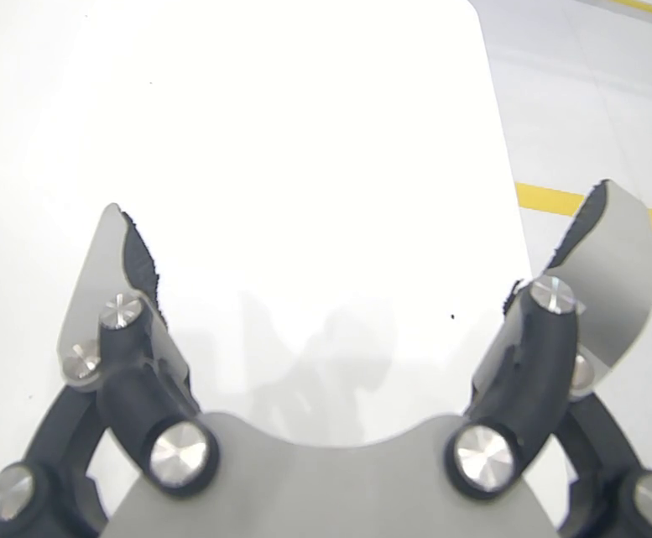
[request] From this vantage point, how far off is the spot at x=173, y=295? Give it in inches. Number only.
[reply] 8.6
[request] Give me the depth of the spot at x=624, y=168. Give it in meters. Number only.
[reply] 1.423
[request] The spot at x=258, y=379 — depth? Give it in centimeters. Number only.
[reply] 20.9
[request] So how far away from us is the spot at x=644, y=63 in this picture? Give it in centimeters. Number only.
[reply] 174.3
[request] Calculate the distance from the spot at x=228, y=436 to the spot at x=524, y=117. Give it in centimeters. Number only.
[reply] 170.5
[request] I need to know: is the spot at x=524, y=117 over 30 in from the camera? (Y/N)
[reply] Y
